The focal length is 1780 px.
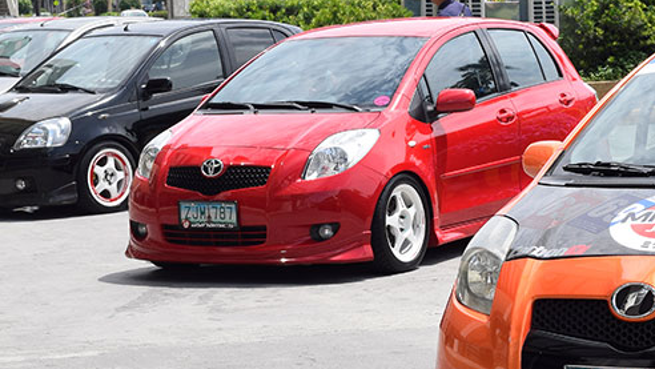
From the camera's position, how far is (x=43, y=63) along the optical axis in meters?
15.9

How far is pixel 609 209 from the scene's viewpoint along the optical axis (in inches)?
218

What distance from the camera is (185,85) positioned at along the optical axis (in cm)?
1518

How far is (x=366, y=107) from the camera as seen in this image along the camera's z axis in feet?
36.1

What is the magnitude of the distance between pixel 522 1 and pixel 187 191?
12498 mm

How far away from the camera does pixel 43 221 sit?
14.6 m

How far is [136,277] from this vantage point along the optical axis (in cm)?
1110

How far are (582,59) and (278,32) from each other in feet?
19.7

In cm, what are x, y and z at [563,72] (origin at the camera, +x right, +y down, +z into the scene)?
(165, -79, 1239)

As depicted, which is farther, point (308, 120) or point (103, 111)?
point (103, 111)

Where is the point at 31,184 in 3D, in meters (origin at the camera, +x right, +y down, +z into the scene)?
(-2.36, 0.00, 14.50)

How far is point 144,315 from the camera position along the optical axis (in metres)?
9.64

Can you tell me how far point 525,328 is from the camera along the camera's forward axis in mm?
5239

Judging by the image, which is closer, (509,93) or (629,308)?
(629,308)

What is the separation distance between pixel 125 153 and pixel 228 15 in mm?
20943

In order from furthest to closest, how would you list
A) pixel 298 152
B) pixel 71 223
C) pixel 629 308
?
1. pixel 71 223
2. pixel 298 152
3. pixel 629 308

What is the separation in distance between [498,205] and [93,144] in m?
4.30

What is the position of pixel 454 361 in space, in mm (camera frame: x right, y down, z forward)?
(392, 547, 5489)

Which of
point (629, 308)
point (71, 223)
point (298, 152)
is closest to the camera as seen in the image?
point (629, 308)

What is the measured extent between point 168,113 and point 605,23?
7.28m

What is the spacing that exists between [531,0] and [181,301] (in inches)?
518

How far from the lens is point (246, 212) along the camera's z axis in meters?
10.5
